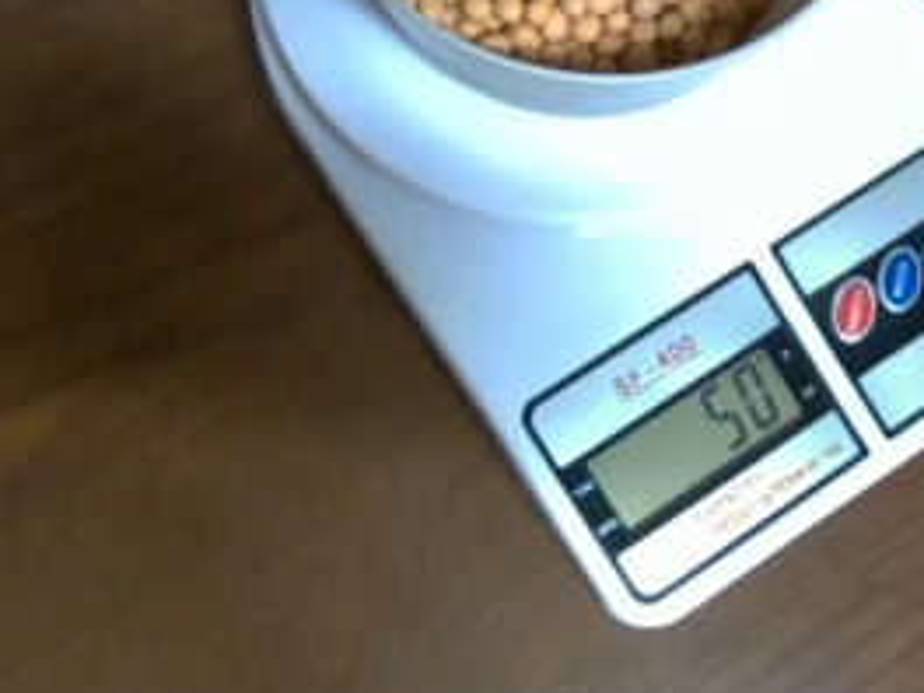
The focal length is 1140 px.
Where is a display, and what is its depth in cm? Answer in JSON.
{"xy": [736, 407], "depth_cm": 27.2}
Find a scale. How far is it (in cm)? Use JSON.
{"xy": [736, 281], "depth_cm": 27.3}
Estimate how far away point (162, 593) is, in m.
0.269
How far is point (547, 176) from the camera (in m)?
0.256
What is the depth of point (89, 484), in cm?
27.1
